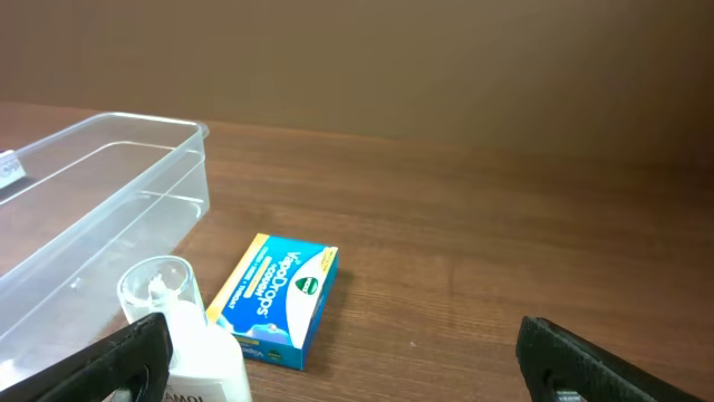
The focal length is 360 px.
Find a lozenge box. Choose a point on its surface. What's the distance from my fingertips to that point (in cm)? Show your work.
Where the fingertips would meet: pixel (352, 333), depth ≈ 9.5 cm
Lozenge box: pixel (266, 306), depth ≈ 27.8 cm
Ahead = object depth − fingertip depth = 27.8 − 9.5 = 18.3 cm
Right of the fingertips ≈ -6.7 cm
Down from the fingertips ≈ 4.7 cm
Distance = √(ahead² + right² + down²) = √(18.3² + (-6.7)² + 4.7²) = 20.0 cm
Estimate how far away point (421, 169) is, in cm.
53.9
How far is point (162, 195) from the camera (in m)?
0.319
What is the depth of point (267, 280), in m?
0.299
